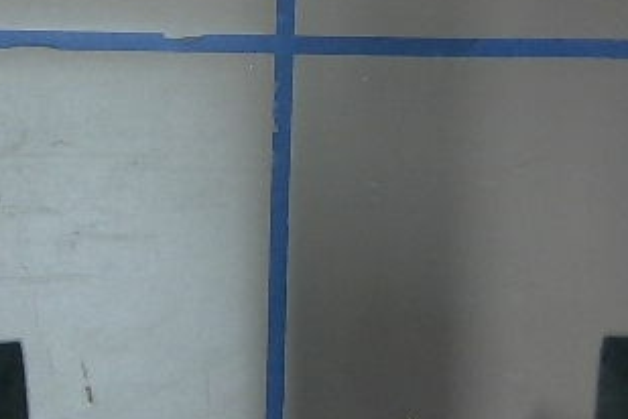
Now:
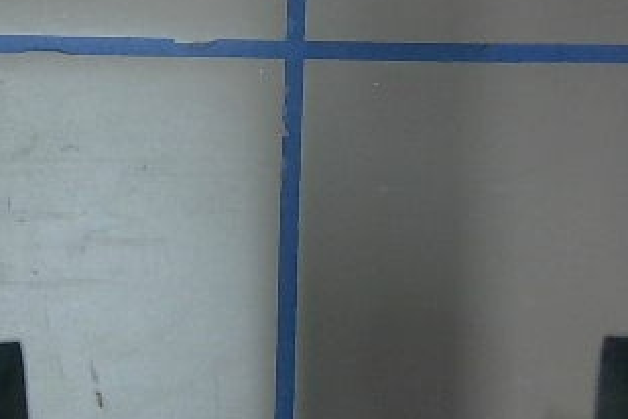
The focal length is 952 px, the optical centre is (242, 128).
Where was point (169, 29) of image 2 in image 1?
[159, 24]
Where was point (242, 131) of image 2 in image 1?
[232, 126]
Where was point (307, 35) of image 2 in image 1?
[298, 30]
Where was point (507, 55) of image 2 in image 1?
[496, 51]
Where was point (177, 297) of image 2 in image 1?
[167, 293]
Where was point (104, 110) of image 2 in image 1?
[94, 106]
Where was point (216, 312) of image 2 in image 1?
[206, 307]
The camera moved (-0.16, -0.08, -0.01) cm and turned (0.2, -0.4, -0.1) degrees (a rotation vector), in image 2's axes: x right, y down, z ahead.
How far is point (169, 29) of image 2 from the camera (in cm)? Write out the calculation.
Same point in image 1: (159, 24)
Lens distortion: small
Without the rotation = (159, 24) rotated by (-0.2, 0.4, 0.1) degrees = (166, 27)
Disparity in x = 166 - 169 = -3 px, too small to triangulate
Depth by eye ≈ 50.1 cm
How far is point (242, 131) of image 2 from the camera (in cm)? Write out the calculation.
Same point in image 1: (232, 126)
Lens distortion: small
Without the rotation = (232, 126) rotated by (-0.2, 0.4, 0.1) degrees = (239, 129)
Disparity in x = 239 - 242 = -3 px, too small to triangulate
Depth by eye ≈ 50.6 cm
